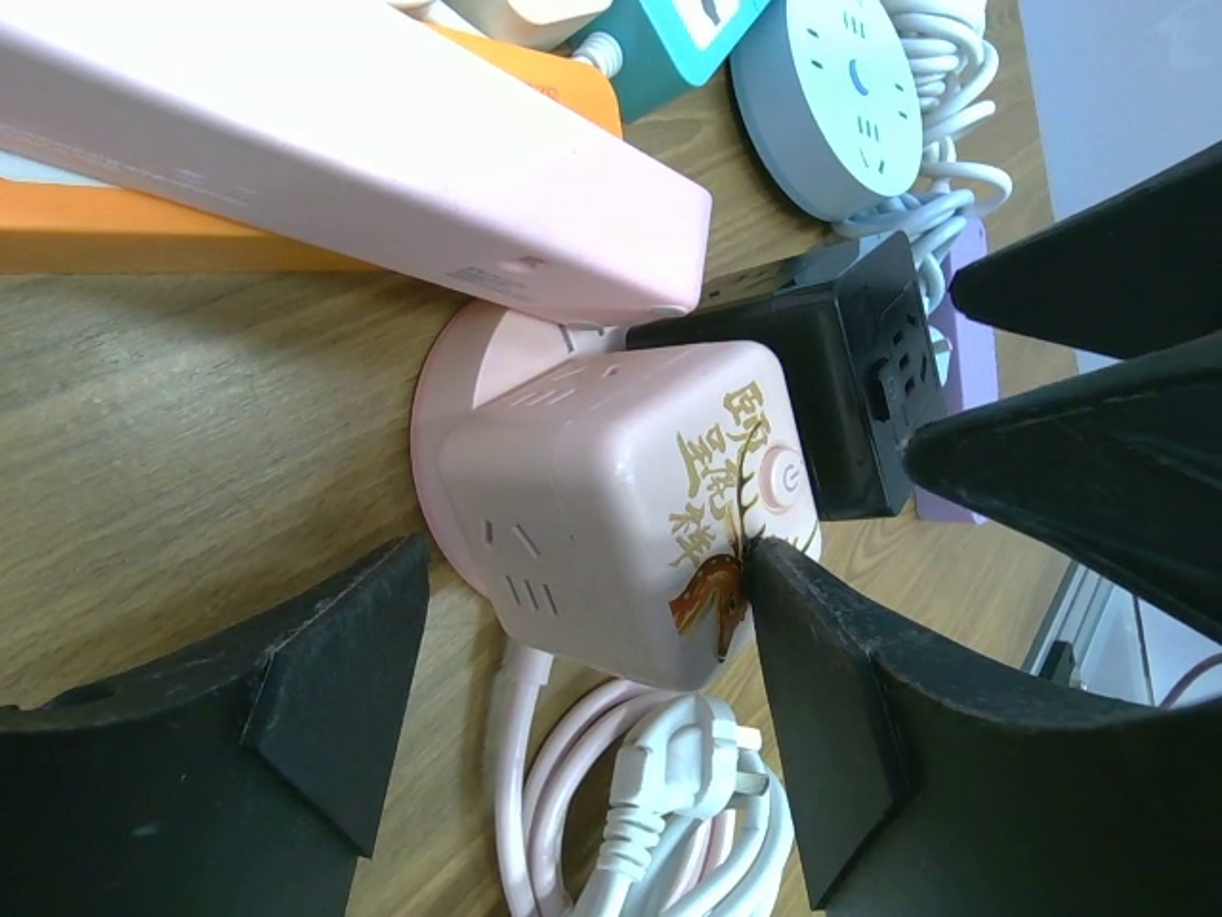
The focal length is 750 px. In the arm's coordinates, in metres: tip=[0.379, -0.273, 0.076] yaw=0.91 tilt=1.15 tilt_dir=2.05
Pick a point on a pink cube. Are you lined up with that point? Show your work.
Pink cube: at (613, 507)
Going straight down, the gripper lands at: (587, 550)
Gap right in the image ~ -0.011 m, after correcting for the viewing angle (in raw pixels, the point is right of the landing spot)
Gap up in the image ~ 0.008 m
Image right, in the arm's axes = (cos(yaw), sin(yaw)) = (cos(0.91), sin(0.91)) = (0.614, 0.790)
Image up, in the arm's axes = (-sin(yaw), cos(yaw)) = (-0.790, 0.614)
Move = gap right * image right + gap up * image up = -0.011 * (0.614, 0.790) + 0.008 * (-0.790, 0.614) = (-0.013, -0.004) m
Goal = tip + move = (0.379, -0.273) + (-0.013, -0.004) = (0.366, -0.277) m
Length of the move = sqrt((-0.013)**2 + (-0.004)**2) = 0.014 m
Lined up (within 0.02 m)? 0.014 < 0.02, so yes
